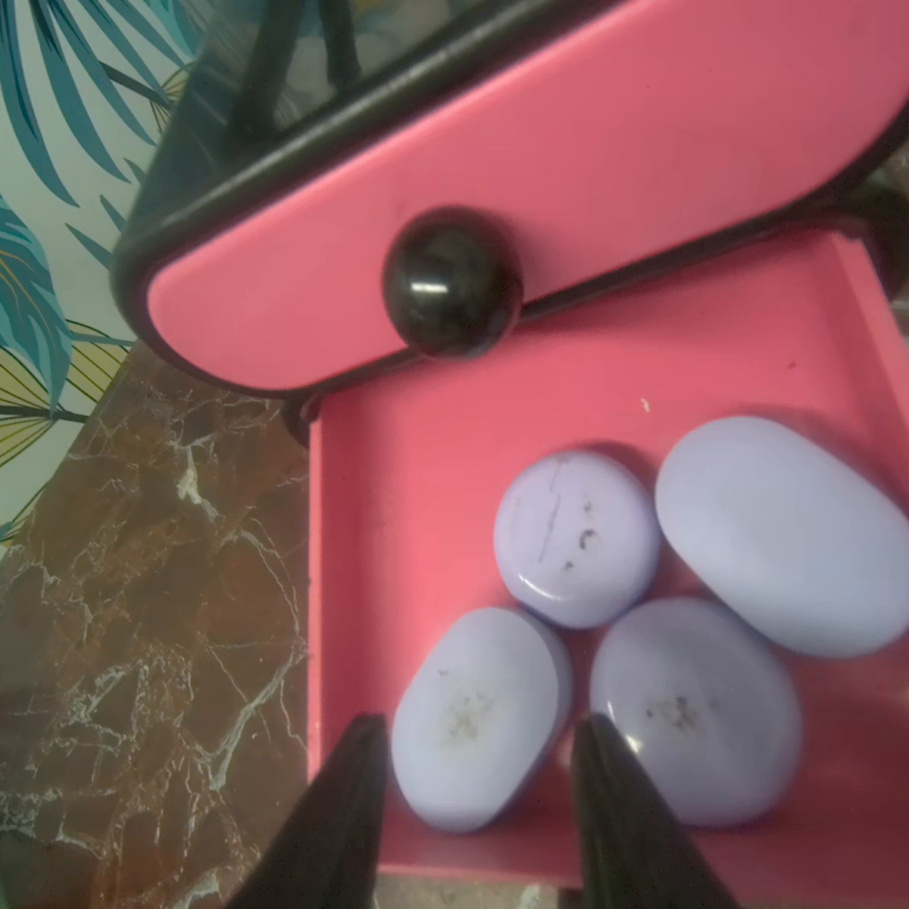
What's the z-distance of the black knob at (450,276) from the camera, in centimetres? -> Approximately 10.0 centimetres
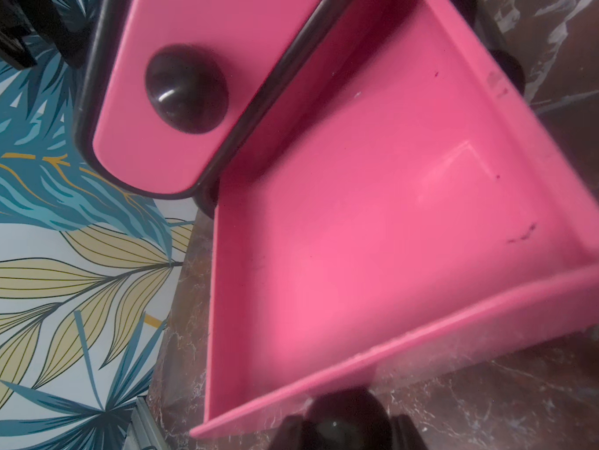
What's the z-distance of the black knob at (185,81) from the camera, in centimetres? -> Approximately 11.1 centimetres
